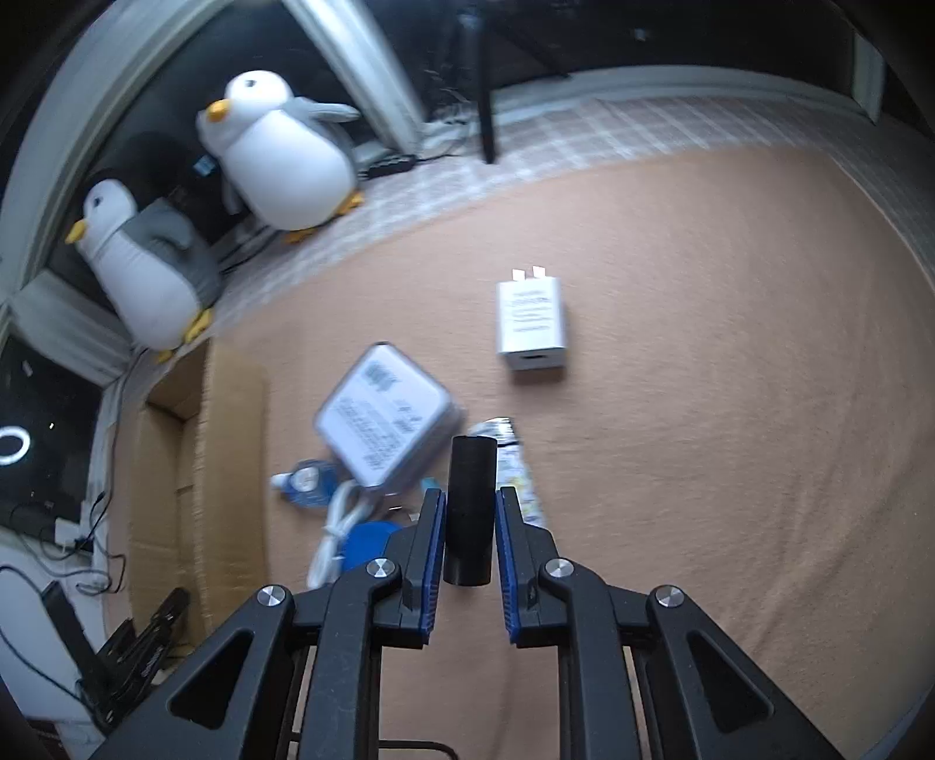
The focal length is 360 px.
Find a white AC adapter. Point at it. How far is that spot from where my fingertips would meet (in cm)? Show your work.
Where the fingertips would meet: pixel (472, 505), depth ≈ 12.9 cm
White AC adapter: pixel (530, 325), depth ≈ 18.5 cm
Ahead = object depth - fingertip depth = 18.5 - 12.9 = 5.6 cm
Right of the fingertips ≈ 3.1 cm
Down from the fingertips ≈ -7.9 cm
Straight-line distance = sqrt(ahead^2 + right^2 + down^2) = sqrt(5.6^2 + 3.1^2 + (-7.9)^2) = 10.2 cm
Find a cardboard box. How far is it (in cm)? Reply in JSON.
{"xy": [199, 479], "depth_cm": 17.5}
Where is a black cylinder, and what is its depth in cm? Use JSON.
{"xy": [472, 476], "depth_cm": 11.9}
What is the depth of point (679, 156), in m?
0.222
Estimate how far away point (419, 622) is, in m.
0.066
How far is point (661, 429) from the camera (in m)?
0.166
